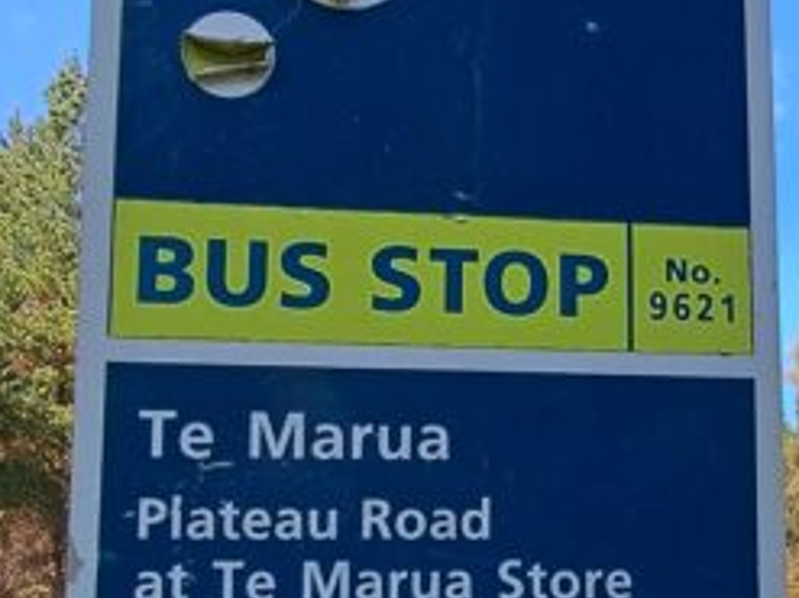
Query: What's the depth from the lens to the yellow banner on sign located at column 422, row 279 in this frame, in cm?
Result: 86.0 cm
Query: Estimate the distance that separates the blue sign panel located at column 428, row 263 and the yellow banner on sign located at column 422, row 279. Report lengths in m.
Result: 0.010 m
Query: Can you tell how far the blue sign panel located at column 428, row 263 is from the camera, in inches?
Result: 33.9 in
